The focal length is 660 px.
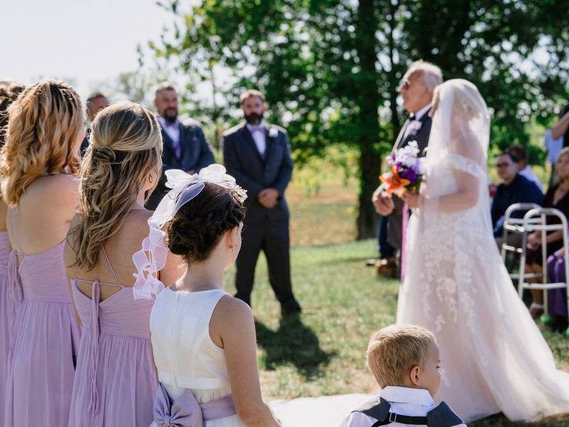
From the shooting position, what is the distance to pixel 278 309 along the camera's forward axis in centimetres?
794

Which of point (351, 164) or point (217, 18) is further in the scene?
point (351, 164)

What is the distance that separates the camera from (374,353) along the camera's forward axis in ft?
8.21

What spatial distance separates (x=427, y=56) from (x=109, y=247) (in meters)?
14.3

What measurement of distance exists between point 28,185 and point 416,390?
1.98m

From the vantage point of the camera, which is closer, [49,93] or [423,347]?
[423,347]

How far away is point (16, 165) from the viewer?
311cm

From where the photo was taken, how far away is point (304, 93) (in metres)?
16.3

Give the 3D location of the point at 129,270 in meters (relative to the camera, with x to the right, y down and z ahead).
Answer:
(-0.61, 0.23, 2.62)

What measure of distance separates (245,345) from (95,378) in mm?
876

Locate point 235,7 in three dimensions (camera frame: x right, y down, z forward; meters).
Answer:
(-1.21, -5.06, 16.24)

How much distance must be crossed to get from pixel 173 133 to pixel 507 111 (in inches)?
401

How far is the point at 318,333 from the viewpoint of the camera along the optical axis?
6.78 metres

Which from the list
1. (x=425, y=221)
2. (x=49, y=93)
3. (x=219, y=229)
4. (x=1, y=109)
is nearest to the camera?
(x=219, y=229)

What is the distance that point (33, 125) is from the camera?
3.10m

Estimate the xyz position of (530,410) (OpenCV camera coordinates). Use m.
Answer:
(1.61, 1.29, 4.30)

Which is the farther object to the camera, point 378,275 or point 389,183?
point 378,275

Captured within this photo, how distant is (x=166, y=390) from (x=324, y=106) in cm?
1408

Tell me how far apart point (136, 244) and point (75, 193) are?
2.08ft

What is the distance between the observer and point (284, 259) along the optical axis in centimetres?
754

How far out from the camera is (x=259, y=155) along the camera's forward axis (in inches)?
296

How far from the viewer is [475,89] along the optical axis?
441cm

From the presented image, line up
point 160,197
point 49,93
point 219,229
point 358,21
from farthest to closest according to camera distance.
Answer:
point 358,21 > point 160,197 > point 49,93 > point 219,229
